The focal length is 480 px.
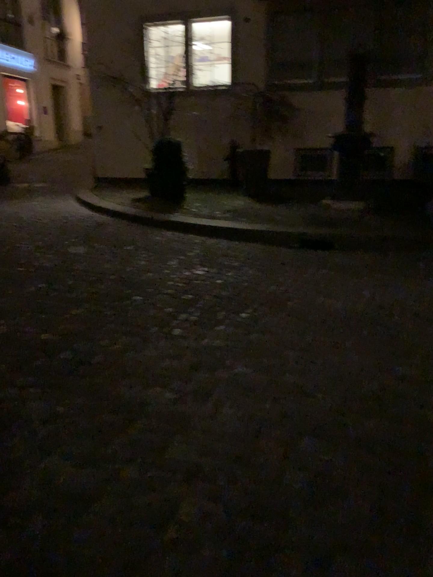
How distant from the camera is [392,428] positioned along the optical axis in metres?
2.11

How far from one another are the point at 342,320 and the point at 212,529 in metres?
1.96

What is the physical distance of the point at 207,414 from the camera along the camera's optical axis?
2.25 meters

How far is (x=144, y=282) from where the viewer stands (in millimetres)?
4113

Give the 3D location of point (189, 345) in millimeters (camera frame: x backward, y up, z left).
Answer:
(-2963, -388, 162)

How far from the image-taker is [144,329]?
3.19 m

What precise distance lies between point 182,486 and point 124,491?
22cm

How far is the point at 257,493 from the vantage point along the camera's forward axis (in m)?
1.75

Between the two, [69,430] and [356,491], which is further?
[69,430]

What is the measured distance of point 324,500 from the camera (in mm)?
1737

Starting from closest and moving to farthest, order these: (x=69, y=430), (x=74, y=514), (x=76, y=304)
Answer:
(x=74, y=514)
(x=69, y=430)
(x=76, y=304)

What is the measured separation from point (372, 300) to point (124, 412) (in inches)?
86.1

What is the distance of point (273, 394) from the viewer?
2.41 meters

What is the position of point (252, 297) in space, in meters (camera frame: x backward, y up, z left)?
(-3.73, -0.12, -0.29)

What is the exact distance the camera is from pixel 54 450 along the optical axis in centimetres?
202

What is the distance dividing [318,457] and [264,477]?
257 millimetres

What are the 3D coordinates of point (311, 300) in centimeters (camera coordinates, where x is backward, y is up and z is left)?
(-367, -13, -73)

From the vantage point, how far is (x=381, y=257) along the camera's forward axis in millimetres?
4855

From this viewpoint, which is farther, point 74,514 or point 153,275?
point 153,275

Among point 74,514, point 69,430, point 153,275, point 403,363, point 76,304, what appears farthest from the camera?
point 153,275

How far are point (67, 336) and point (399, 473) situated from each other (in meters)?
2.12

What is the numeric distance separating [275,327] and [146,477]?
1572mm
